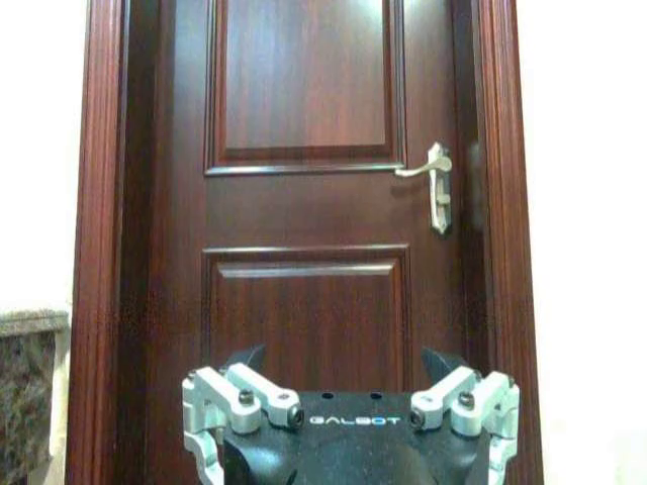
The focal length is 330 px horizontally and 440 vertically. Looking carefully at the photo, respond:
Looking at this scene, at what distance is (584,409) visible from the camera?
59.6cm

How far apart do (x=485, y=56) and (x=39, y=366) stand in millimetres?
909

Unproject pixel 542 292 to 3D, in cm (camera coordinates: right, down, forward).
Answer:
(39.7, 6.3, 61.2)

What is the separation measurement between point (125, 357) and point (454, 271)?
2.232 ft

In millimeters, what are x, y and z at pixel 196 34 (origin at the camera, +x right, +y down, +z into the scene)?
(-311, -374, 770)

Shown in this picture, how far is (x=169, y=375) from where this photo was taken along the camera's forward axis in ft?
2.296

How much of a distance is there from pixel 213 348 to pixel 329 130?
1.437 feet

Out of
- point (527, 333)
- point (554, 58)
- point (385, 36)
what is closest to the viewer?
point (527, 333)

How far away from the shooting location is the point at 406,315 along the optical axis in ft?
2.325

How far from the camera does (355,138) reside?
0.742 metres

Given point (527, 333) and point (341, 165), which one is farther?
point (341, 165)

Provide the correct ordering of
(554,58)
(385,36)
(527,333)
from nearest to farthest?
(527,333)
(554,58)
(385,36)

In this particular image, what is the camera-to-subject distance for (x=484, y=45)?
0.637m

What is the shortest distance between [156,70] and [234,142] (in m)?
0.223

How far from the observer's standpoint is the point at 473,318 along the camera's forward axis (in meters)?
0.662

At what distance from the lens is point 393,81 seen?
2.459ft

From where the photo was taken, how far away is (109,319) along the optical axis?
23.85 inches

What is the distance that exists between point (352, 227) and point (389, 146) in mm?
163

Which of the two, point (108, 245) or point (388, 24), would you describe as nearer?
point (108, 245)

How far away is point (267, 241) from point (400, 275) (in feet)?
0.969

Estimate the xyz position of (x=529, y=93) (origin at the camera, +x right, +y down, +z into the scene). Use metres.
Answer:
(0.390, -0.225, 0.641)

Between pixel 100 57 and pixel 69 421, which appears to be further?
pixel 100 57

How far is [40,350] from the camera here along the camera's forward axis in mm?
562
